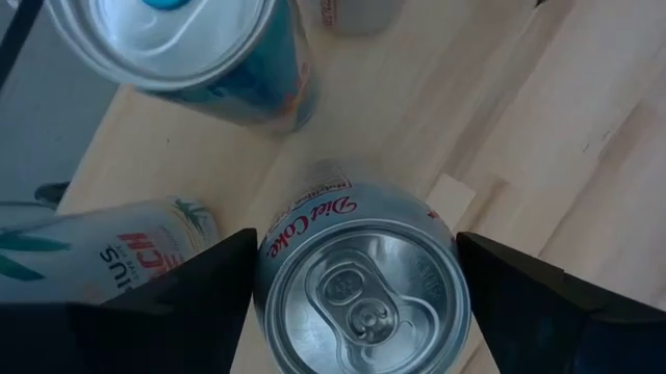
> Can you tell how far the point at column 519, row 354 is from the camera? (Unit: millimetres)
77 mm
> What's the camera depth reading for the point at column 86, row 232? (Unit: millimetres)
113 mm
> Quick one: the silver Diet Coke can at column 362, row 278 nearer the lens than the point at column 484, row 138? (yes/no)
Yes
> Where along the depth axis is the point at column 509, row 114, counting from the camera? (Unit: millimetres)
346 mm
